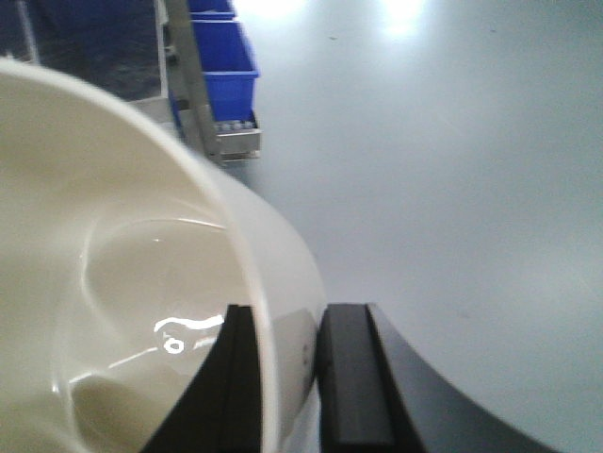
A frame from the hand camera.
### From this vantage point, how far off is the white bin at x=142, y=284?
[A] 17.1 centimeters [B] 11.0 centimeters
A

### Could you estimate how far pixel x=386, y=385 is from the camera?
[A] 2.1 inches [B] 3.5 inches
B

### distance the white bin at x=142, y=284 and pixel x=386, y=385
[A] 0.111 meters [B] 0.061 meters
A

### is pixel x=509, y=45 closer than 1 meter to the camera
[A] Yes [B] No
B

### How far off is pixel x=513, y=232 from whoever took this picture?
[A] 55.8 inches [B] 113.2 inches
A

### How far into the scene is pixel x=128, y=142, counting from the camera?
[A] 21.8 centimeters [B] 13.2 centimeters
B

